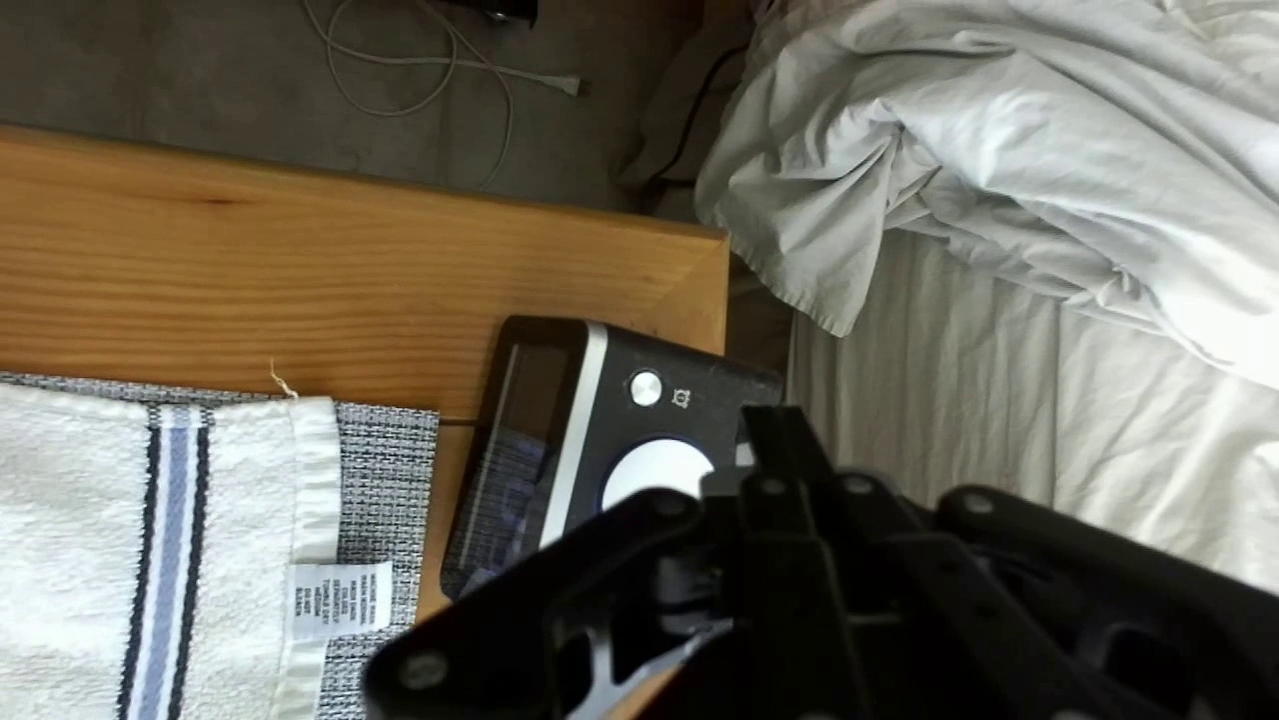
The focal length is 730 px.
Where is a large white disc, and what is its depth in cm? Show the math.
Location: (654, 467)
Edges: (609, 477), (712, 464)
Size in the image = sqrt((712 - 609)^2 + (477 - 464)^2) = 104 px
Real size: about 3.4 cm
Depth = focal length * real size / size in the image = 730 * 3.4 / 104 = 23.9 cm
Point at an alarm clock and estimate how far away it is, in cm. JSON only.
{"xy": [601, 419], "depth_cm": 21.9}
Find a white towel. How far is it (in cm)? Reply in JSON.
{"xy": [75, 560], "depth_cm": 21.9}
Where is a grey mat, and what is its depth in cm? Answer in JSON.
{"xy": [390, 480], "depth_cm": 26.0}
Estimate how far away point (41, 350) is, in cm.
22.1
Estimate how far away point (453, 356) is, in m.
0.267
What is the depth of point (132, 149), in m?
0.230
